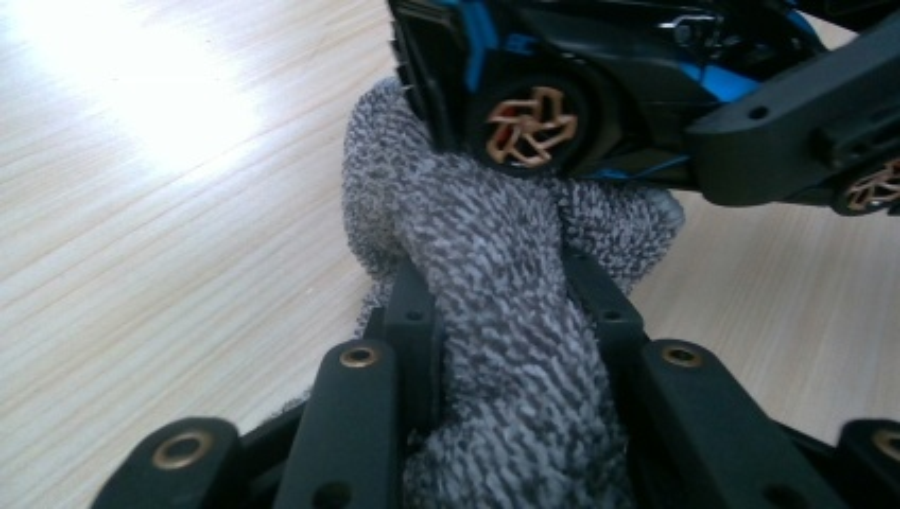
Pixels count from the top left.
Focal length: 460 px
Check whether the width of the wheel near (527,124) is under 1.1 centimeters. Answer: no
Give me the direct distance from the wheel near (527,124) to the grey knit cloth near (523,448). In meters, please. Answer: About 0.054 meters, straight-line.
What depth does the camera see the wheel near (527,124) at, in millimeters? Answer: Depth: 83 millimeters.
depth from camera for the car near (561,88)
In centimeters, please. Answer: About 7.8 centimeters from the camera.
